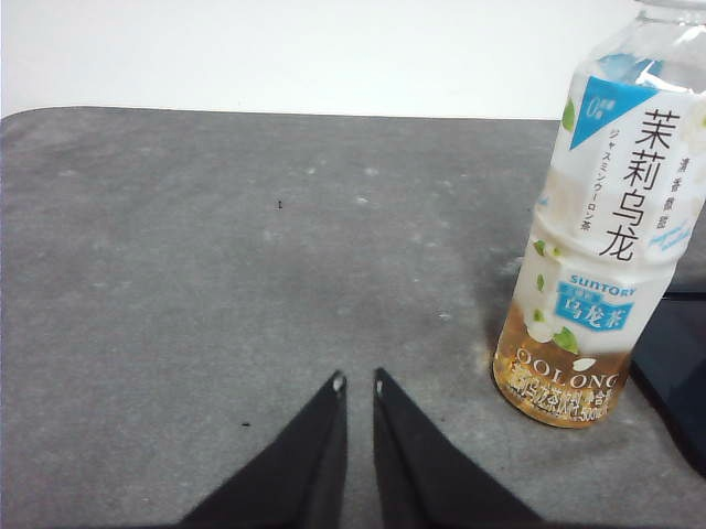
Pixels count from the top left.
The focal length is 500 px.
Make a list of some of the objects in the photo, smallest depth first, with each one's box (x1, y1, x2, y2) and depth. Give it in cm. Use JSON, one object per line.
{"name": "plastic tea bottle", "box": [493, 0, 706, 428], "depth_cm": 19.1}
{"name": "black plastic object", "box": [632, 285, 706, 477], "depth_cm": 30.1}

